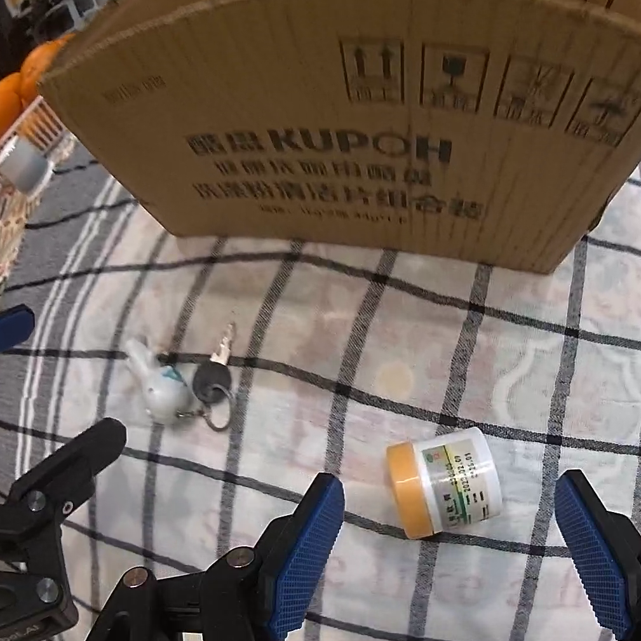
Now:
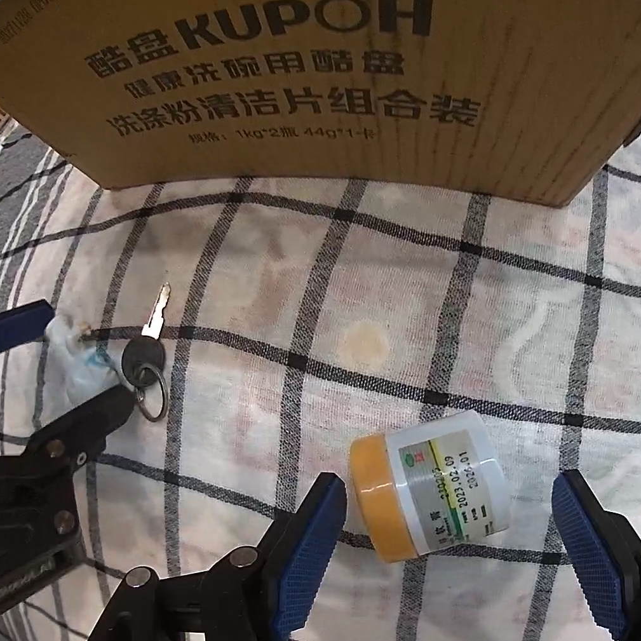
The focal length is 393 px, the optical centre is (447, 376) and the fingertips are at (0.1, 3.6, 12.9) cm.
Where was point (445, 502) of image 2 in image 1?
[454, 487]
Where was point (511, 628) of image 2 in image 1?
[505, 610]
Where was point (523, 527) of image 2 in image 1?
[514, 523]
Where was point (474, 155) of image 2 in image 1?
[480, 238]
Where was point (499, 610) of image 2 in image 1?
[496, 593]
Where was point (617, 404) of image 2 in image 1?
[589, 428]
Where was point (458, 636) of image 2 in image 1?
[462, 615]
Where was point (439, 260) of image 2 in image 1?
[452, 317]
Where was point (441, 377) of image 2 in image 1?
[452, 405]
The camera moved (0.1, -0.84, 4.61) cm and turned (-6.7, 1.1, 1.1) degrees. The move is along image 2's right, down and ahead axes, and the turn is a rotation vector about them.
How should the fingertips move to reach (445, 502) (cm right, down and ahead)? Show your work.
In image 1: (454, 487)
Lens distortion: small
With the camera's turn undone = (454, 487) rotated by (6.7, -1.1, -1.1) degrees = (448, 439)
Parallax in y = 439 - 502 = -63 px
Pixels from centre = 439 - 376 = 63 px
Depth = (focal length · move down - pixels from centre · move ahead) / parallax = (393 · (-0.84) - 63 · 4.61) / (-63) = (-330.12 - 290.43) / (-63) = -620.55 / (-63) = 9.8 cm
Right of the camera ≈ -0.1 cm
Down from the camera ≈ 3.3 cm
Offset = (right, down, depth) - fingertips = (-0.1, 3.3, 9.8) - (0.1, 3.6, 12.9) = (-0.2, -0.3, -3.1) cm
Is that point where the fingertips would close? maybe
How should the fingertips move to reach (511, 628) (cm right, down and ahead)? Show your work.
In image 1: (505, 610)
Lens distortion: noticeable, but triangulation still works here
With the camera's turn undone = (505, 610) rotated by (6.7, -1.1, -1.1) degrees = (498, 550)
Parallax in y = 550 - 628 = -78 px
Pixels from centre = 550 - 376 = 174 px
Depth = (focal length · move down - pixels from centre · move ahead) / parallax = (393 · (-0.84) - 174 · 4.61) / (-78) = (-330.12 - 802.14) / (-78) = -1132.26 / (-78) = 14.5 cm
Right of the camera ≈ 2.8 cm
Down from the camera ≈ 11.1 cm
Offset = (right, down, depth) - fingertips = (2.8, 11.1, 14.5) - (0.1, 3.6, 12.9) = (2.7, 7.5, 1.6) cm
Is that point where the fingertips would close? no
